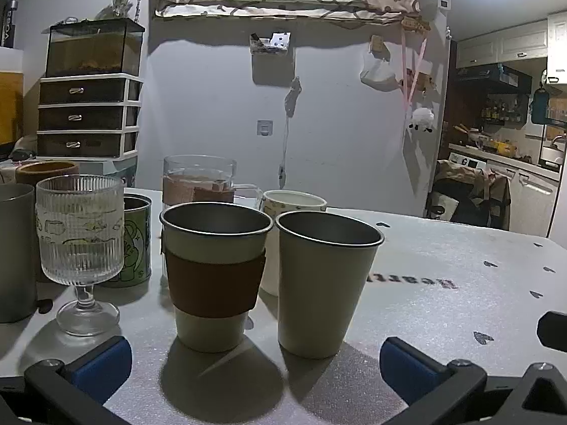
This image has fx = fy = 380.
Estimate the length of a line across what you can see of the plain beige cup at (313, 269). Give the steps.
Real span ~ 12.2 cm
Edge pixels: (282, 346), (336, 214)
Span in the image = sqrt((336 - 282)**2 + (346 - 214)**2) = 143 px
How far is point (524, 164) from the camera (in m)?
2.027
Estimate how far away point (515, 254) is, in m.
0.628
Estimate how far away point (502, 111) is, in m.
2.806
